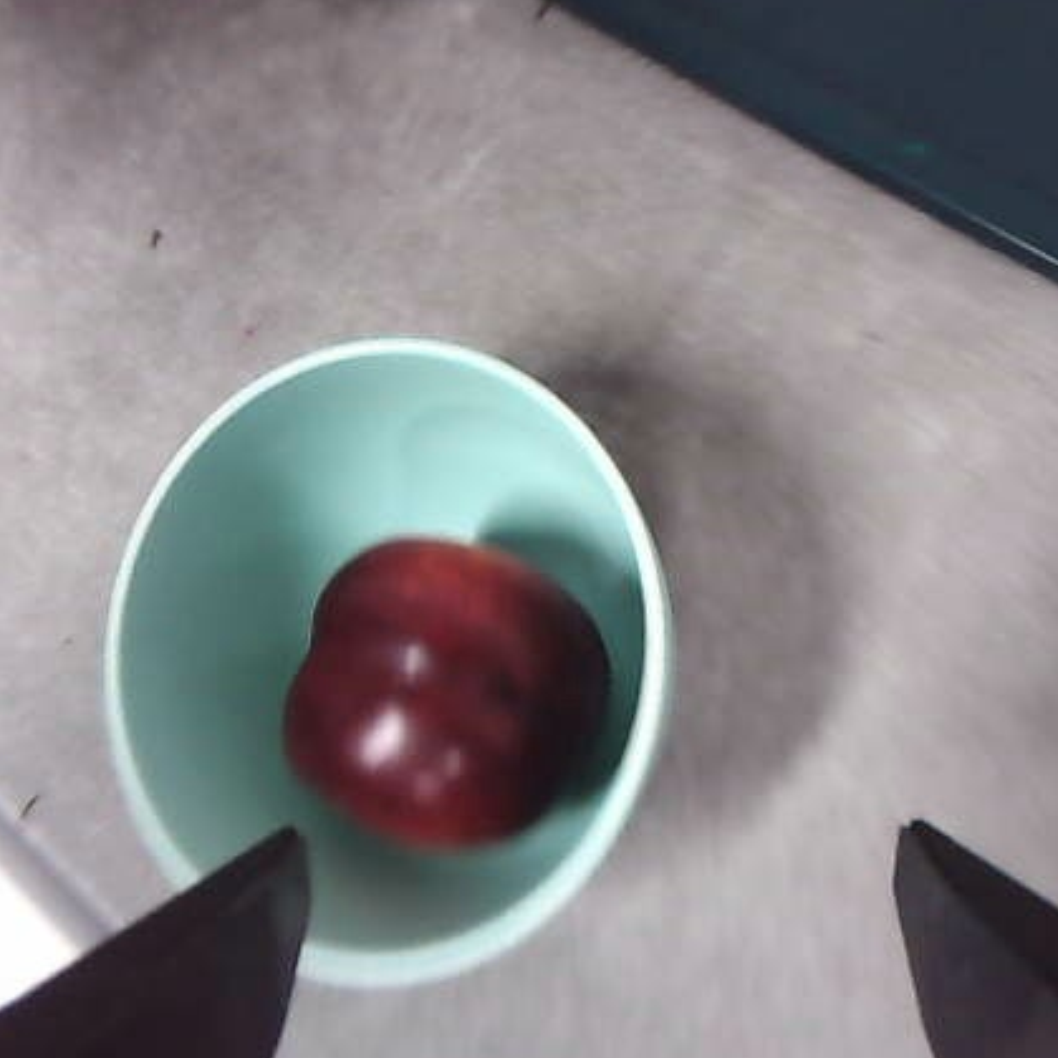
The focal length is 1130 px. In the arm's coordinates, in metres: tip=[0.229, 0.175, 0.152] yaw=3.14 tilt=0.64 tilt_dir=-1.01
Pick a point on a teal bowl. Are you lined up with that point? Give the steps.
Teal bowl: pixel (364, 443)
Spot straight below the gripper: (822, 823)
Offset right in the image ≈ -0.092 m
Offset up in the image ≈ 0.081 m
Image right, in the arm's axes = (cos(yaw), sin(yaw)) = (cos(3.14), sin(3.14)) = (-1.000, 0.002)
Image up, in the arm's axes = (-sin(yaw), cos(yaw)) = (-0.002, -1.000)
Move = offset right × image right + offset up × image up = -0.092 × (-1.000, 0.002) + 0.081 × (-0.002, -1.000) = (0.092, -0.081) m
Target = tip + move = (0.229, 0.175) + (0.092, -0.081) = (0.321, 0.094) m
Length of the move = √(0.092² + (-0.081)²) = 0.123 m
Lined up (within 0.02 m)? 0.123 ≥ 0.02, so no
